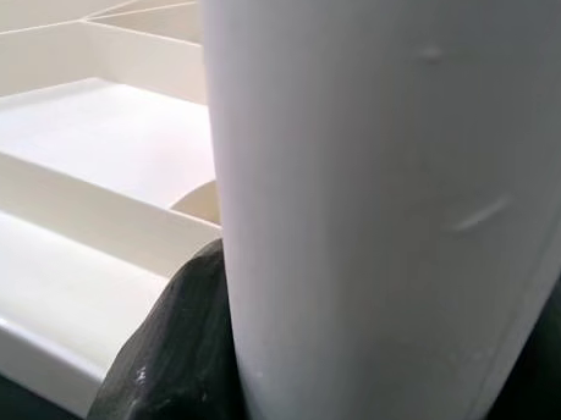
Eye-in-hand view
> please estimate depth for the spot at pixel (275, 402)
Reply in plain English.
It's about 61 mm away.
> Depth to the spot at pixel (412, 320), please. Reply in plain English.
It's roughly 51 mm from the lens.
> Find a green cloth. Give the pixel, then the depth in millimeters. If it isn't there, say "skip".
skip
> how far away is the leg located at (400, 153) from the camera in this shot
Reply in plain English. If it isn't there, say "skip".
Maybe 51 mm.
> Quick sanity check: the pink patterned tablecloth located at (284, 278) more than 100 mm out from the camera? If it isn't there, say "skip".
skip
